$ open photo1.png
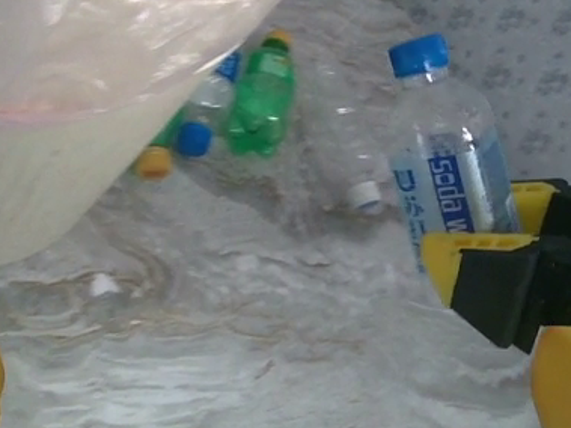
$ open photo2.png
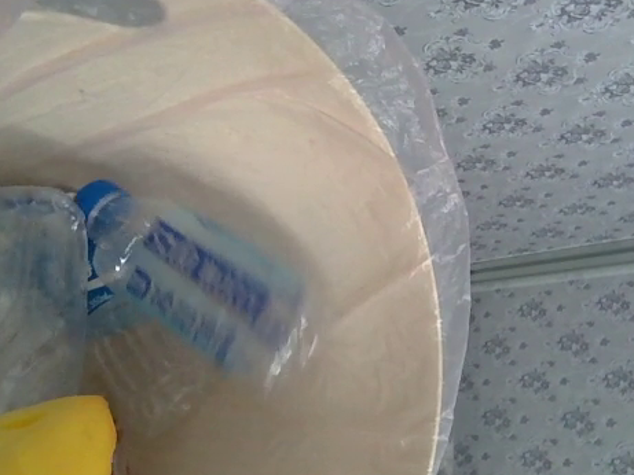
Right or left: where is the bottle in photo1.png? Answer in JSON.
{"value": "right"}

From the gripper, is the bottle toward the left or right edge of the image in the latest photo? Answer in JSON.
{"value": "left"}

